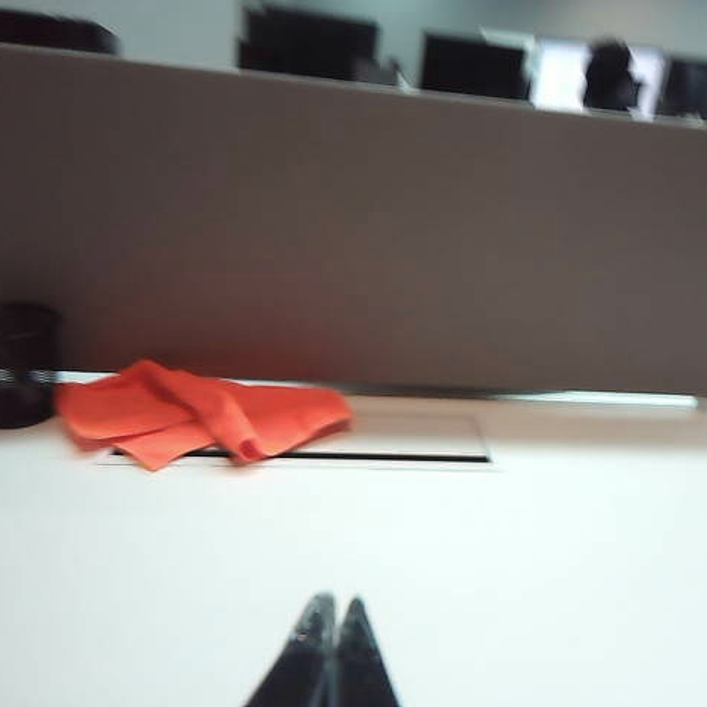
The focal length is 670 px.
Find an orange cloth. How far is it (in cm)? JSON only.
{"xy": [158, 413], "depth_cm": 71.2}
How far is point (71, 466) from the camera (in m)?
0.628
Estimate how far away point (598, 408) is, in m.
0.852
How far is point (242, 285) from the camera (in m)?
0.734
